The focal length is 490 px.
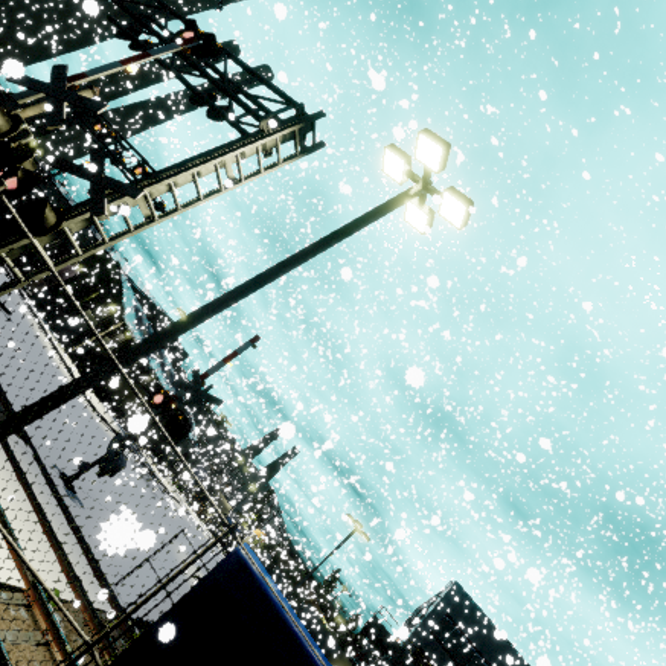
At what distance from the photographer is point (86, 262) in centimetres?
5133

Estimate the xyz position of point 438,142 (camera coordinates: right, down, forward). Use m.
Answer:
(2.08, -3.77, 9.03)

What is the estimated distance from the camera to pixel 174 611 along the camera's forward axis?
5465 millimetres

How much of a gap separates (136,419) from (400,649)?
41064mm

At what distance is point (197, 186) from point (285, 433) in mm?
6396

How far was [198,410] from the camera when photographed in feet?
58.0

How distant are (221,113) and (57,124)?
4.22 meters

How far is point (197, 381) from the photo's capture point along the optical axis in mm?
18249

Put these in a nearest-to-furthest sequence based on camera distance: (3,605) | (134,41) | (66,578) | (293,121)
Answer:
(3,605) < (293,121) < (66,578) < (134,41)

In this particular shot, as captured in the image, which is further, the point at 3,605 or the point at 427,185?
the point at 427,185

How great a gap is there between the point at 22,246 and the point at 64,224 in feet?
2.72

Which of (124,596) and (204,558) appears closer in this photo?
(124,596)

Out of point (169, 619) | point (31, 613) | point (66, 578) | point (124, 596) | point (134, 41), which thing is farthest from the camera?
point (124, 596)

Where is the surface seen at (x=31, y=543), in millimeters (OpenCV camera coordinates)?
(-5823, 4008, 10731)

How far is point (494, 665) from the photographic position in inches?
1573

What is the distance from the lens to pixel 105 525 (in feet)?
4.41

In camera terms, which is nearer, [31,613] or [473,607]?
[31,613]

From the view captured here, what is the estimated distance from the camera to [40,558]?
10670 millimetres

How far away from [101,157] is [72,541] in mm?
9510

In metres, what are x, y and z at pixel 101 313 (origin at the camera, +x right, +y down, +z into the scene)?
(-23.36, -2.56, 52.93)

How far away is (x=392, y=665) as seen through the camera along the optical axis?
4064cm

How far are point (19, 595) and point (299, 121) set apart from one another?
9.81 metres

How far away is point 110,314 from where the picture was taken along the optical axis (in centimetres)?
5456
